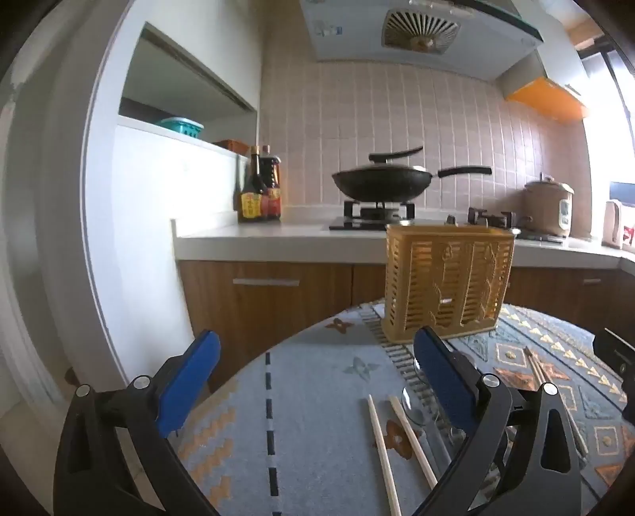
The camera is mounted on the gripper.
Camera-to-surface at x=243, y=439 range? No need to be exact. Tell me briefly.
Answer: Looks like 172 mm.
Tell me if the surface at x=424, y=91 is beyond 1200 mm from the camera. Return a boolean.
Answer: False
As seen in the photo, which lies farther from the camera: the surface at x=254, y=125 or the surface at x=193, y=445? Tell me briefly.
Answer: The surface at x=254, y=125 is farther.
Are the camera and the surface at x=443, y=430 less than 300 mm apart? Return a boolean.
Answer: True
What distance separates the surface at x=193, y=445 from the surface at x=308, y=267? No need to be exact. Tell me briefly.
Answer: They're about 365 mm apart.
